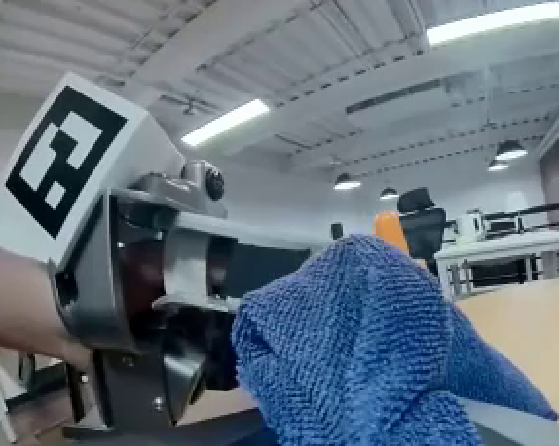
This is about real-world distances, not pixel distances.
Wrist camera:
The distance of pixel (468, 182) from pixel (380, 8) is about 3.2 meters.
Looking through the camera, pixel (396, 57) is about 3.0 meters away.
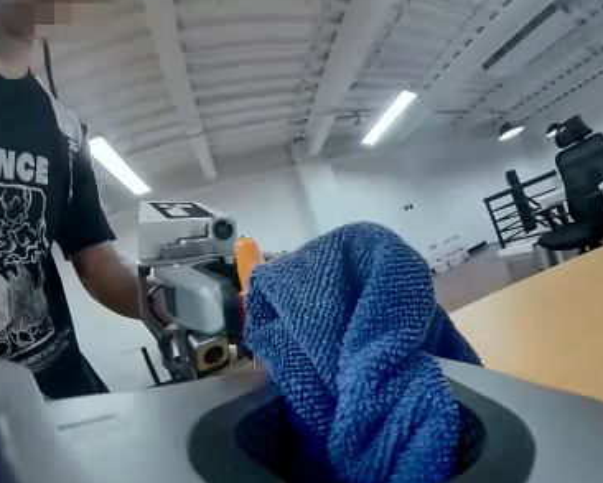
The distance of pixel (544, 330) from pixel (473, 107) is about 5.4 meters.
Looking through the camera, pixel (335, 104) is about 2.7 meters away.
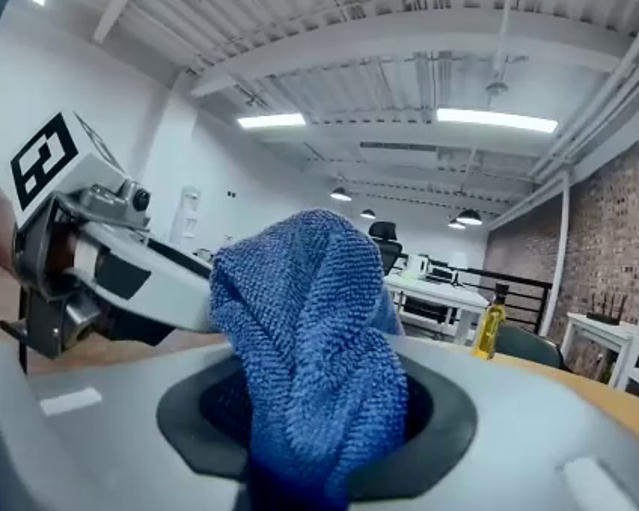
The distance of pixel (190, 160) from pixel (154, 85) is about 1.3 meters.
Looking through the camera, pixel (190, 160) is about 3.3 meters away.
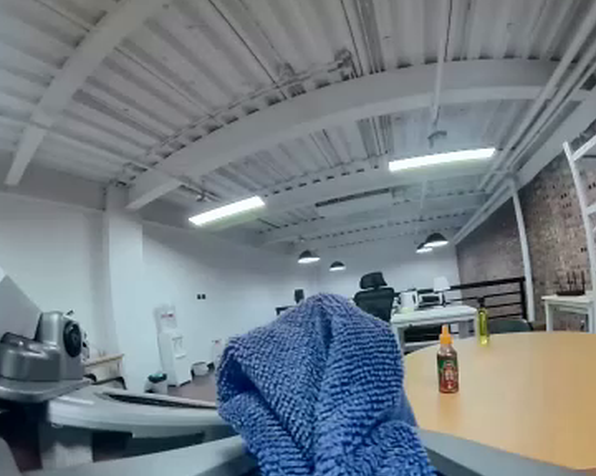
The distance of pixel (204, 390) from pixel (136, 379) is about 1.0 meters.
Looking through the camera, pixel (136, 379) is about 2.8 meters away.
